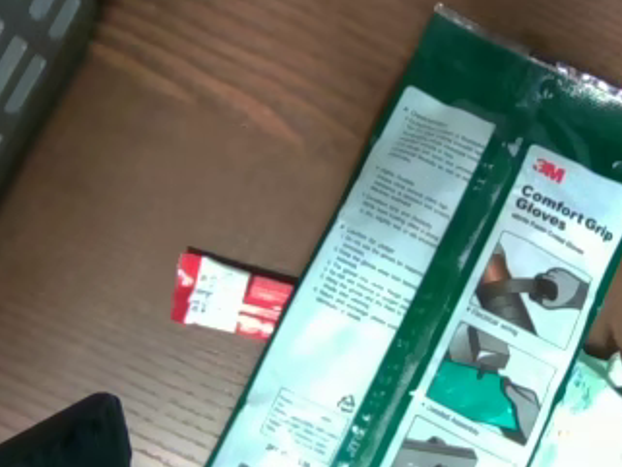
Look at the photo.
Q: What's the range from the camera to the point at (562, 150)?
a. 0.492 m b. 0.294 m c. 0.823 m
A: b. 0.294 m
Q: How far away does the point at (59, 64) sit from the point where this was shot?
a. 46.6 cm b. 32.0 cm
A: b. 32.0 cm
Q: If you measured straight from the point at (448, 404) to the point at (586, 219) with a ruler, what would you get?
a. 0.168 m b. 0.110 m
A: b. 0.110 m
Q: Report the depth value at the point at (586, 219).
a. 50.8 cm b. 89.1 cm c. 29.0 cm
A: c. 29.0 cm
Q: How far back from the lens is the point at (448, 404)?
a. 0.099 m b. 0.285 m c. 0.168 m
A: b. 0.285 m
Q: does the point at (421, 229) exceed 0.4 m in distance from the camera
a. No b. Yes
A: a. No
